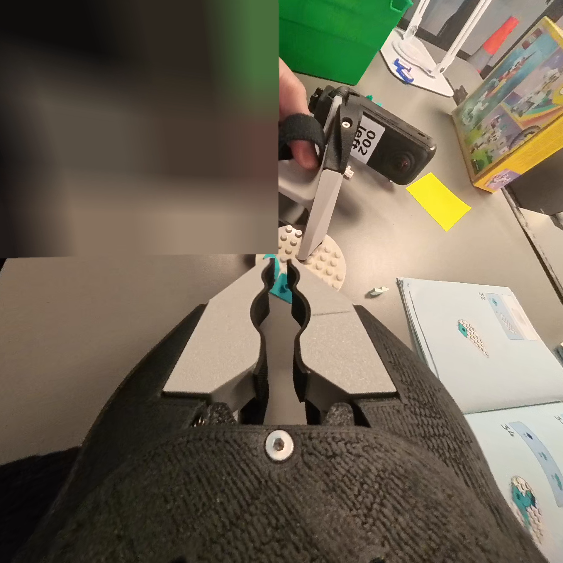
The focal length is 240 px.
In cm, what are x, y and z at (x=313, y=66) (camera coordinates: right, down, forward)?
(4.6, -31.2, 34.4)

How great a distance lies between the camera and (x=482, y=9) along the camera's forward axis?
1.308ft

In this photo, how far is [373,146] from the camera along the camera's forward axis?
231mm

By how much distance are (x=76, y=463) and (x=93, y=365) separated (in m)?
0.048

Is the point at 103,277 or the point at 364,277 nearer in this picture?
the point at 103,277

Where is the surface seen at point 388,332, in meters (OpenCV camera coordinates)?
(0.038, 0.018, 0.083)

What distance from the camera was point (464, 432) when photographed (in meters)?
0.056

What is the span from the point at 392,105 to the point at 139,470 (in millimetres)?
533

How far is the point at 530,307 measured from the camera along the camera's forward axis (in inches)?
11.60

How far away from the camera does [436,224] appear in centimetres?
30.4

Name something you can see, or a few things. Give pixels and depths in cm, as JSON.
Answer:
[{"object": "open instruction booklet", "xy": [487, 350], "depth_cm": 23.5}, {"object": "white stand", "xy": [420, 61], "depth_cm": 50.3}, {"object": "colourful set box", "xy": [511, 122], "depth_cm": 33.6}, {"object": "plate", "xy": [322, 265], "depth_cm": 16.5}, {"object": "yellow note", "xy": [438, 204], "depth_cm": 32.4}, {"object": "green bin", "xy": [335, 36], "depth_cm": 31.2}]

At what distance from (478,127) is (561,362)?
0.364 metres

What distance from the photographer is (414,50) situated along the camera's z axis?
20.16 inches

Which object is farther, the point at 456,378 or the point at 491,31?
the point at 491,31

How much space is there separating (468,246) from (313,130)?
0.272m

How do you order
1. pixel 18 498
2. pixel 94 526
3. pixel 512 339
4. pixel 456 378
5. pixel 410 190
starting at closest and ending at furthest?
pixel 94 526 → pixel 18 498 → pixel 456 378 → pixel 512 339 → pixel 410 190

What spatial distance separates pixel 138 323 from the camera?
0.157m

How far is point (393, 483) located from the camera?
0.045 m
